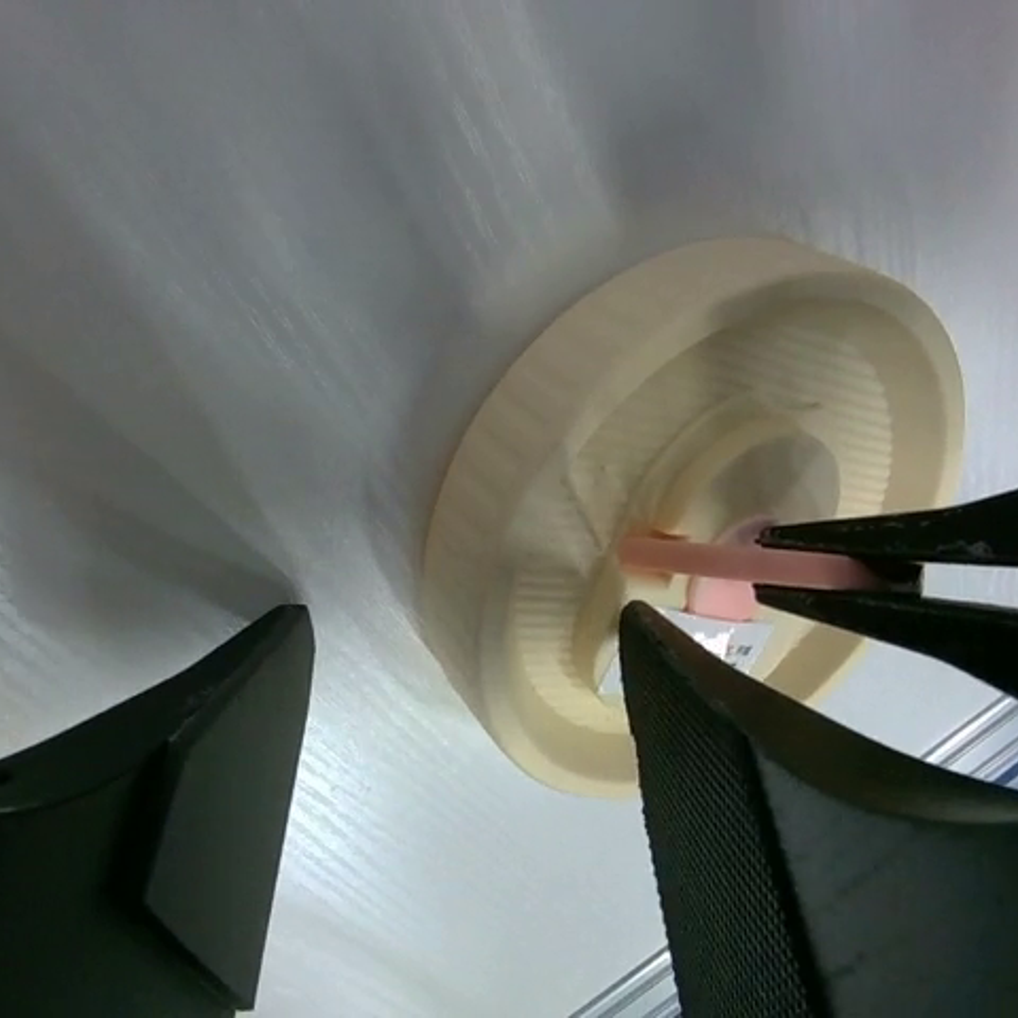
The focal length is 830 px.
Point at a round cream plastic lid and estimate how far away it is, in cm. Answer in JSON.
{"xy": [734, 382], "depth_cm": 14.3}
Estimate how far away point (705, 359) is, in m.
0.137
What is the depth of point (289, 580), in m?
0.144
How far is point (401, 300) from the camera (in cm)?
12.4
